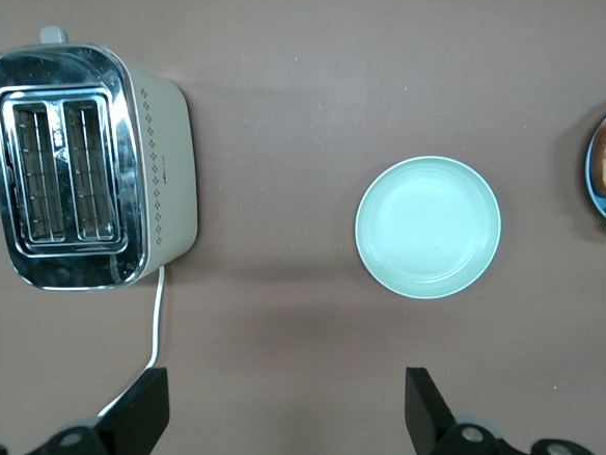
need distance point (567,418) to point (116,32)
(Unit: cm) about 87.1 centimetres
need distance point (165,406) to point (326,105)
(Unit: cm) about 47.7 centimetres
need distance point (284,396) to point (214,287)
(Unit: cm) about 20.3 centimetres
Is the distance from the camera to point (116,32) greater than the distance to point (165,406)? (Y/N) Y
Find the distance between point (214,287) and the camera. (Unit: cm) about 60.8 centimetres
